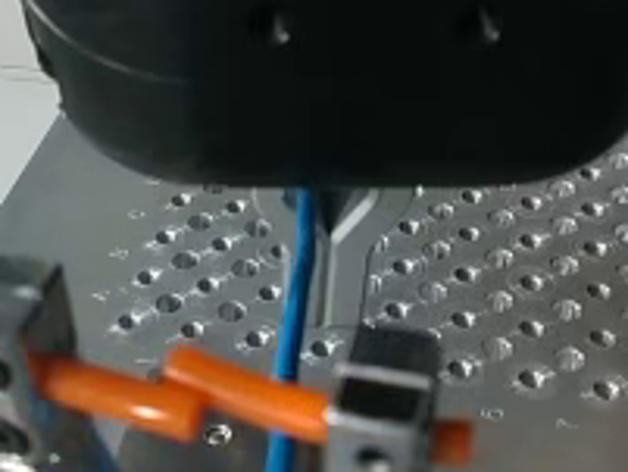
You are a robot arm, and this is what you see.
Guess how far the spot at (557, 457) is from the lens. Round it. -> 26 cm from the camera.
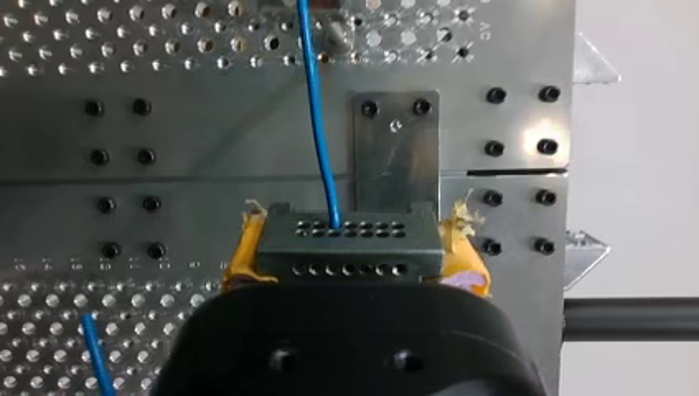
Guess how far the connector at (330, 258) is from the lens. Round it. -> 11 cm from the camera.
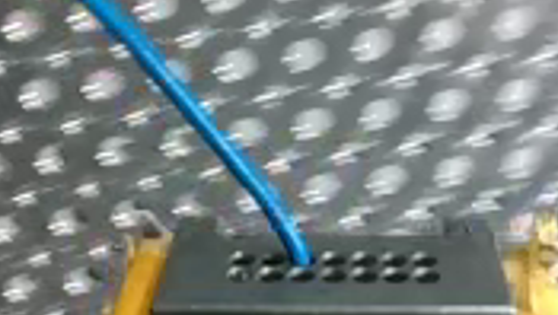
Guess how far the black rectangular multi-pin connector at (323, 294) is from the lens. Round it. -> 11 cm from the camera.
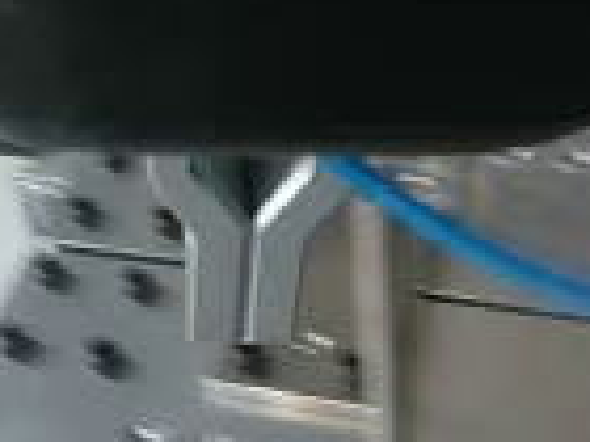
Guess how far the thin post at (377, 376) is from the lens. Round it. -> 28 cm from the camera.
